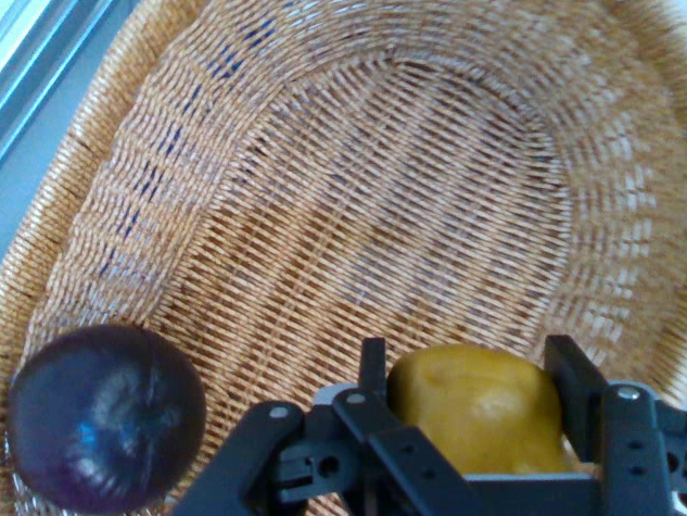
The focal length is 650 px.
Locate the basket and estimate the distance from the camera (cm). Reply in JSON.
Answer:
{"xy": [355, 192], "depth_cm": 32.5}

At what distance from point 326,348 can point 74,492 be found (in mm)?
124

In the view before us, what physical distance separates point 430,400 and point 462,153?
7.58 inches

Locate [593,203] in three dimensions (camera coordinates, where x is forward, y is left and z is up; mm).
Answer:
(311, -117, 26)

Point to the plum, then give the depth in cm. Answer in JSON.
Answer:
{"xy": [103, 418], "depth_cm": 25.5}

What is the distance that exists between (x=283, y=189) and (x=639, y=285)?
170 mm

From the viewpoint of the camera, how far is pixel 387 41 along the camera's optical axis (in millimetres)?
323

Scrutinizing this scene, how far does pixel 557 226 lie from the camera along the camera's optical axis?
0.316 meters

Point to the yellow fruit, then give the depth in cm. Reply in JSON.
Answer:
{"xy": [480, 410], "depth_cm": 15.0}

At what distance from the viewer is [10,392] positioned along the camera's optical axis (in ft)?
0.877

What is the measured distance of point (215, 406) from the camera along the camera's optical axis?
1.059 feet

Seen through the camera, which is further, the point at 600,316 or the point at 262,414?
the point at 600,316

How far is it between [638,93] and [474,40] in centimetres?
7.9

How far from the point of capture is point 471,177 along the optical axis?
321mm

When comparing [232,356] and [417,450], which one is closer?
[417,450]

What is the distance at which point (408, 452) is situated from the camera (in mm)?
109

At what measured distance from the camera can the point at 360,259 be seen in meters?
0.325

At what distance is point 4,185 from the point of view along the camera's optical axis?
0.339 metres

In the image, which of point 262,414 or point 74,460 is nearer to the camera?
point 262,414

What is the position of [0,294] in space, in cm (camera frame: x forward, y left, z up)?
(26.3, 13.6, -1.5)
